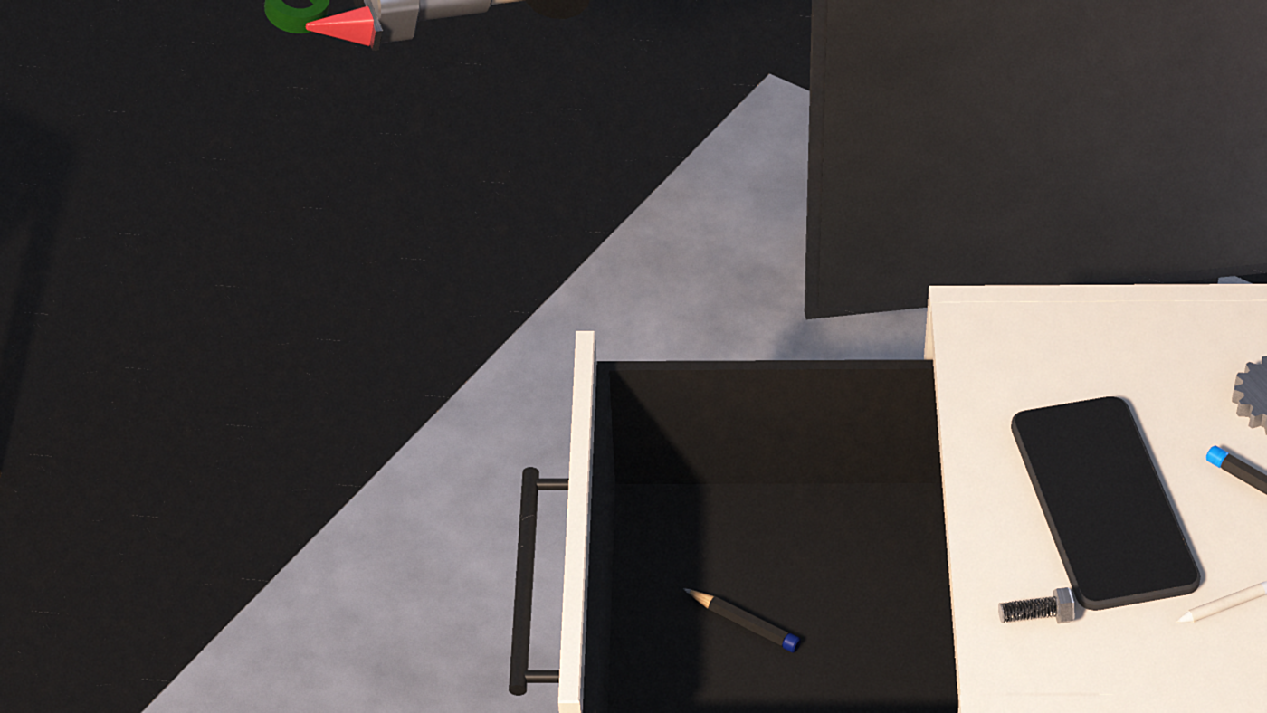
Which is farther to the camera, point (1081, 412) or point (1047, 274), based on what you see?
point (1047, 274)

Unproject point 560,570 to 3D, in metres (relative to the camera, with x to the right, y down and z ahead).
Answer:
(-0.053, 0.157, 1.959)

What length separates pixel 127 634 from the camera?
2.712 metres

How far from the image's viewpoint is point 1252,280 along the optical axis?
9.843ft

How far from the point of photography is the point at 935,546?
1738 mm

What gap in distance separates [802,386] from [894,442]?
82 millimetres

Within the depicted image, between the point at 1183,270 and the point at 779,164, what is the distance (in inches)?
16.03

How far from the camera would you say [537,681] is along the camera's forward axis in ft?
5.213

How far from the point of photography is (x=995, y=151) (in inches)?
73.12

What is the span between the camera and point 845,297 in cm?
194.9

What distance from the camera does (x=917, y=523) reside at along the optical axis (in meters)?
1.751

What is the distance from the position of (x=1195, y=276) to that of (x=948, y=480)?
19.00 inches

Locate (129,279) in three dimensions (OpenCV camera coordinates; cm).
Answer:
(-57.6, -8.9, 305.5)

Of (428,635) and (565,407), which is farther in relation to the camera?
(565,407)

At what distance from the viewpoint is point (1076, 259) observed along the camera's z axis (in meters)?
1.947

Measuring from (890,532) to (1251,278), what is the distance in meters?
1.377

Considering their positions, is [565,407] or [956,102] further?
[565,407]
